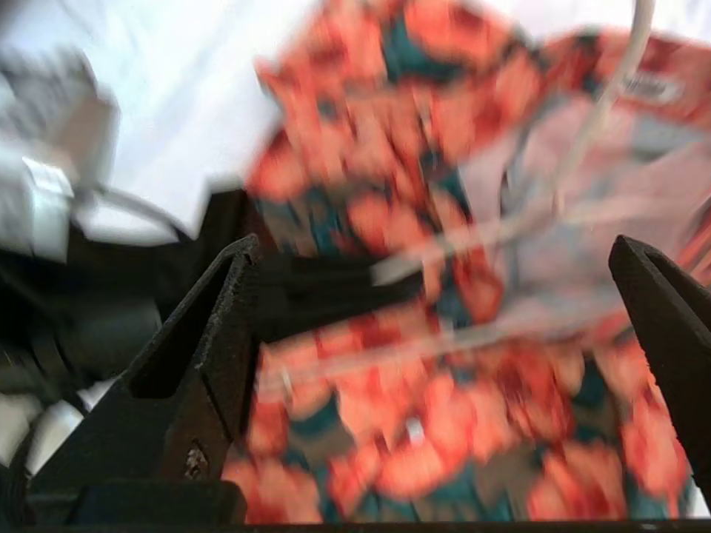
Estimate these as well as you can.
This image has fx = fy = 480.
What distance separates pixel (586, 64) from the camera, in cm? 33.7cm
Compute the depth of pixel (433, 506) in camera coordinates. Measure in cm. 37.1cm
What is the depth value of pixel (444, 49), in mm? 424mm
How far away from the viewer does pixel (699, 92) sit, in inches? 11.1in
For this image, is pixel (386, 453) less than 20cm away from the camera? No
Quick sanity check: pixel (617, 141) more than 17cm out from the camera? Yes
